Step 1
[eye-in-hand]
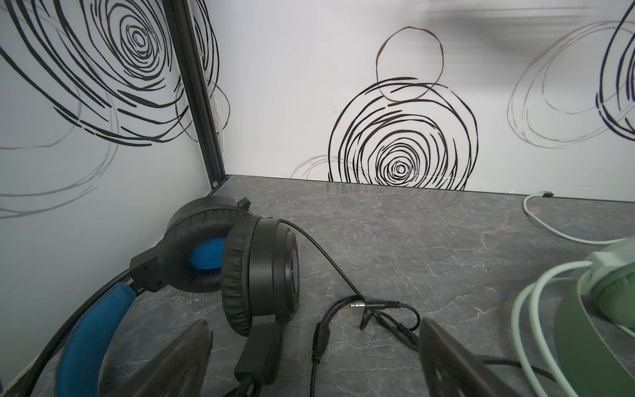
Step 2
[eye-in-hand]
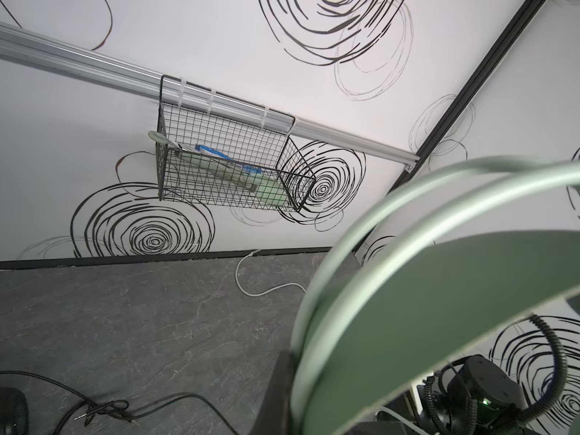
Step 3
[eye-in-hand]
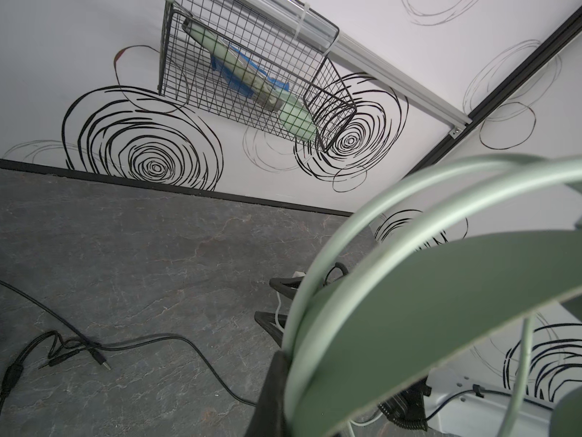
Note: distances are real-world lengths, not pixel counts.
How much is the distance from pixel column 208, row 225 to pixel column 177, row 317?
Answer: 20.8 centimeters.
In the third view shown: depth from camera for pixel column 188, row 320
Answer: 44.8 centimeters.
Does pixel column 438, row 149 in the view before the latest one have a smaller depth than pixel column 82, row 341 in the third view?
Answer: No.
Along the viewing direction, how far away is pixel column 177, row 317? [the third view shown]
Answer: 44.3 centimeters.
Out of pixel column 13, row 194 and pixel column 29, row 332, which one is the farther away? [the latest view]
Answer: Pixel column 13, row 194.
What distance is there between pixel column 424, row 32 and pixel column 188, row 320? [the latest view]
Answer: 70.2 centimeters.
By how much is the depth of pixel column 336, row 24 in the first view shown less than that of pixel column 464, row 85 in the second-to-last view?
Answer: 30.7 centimeters.
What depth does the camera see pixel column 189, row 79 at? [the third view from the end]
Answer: 44.0 centimeters.
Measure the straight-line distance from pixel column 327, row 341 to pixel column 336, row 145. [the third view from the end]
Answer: 38.0 centimeters.
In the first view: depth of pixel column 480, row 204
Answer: 41.4 centimeters.
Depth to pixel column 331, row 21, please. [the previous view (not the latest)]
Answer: 47.5 centimeters.
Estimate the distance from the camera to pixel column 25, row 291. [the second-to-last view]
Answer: 50.0 centimeters.
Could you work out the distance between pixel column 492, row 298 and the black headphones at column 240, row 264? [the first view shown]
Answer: 27.8 centimeters.
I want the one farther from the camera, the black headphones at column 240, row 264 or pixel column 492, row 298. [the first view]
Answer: Pixel column 492, row 298.
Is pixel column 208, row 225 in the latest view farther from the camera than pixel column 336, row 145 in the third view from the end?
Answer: Yes.
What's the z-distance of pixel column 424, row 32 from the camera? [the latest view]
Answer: 49.7 centimeters.
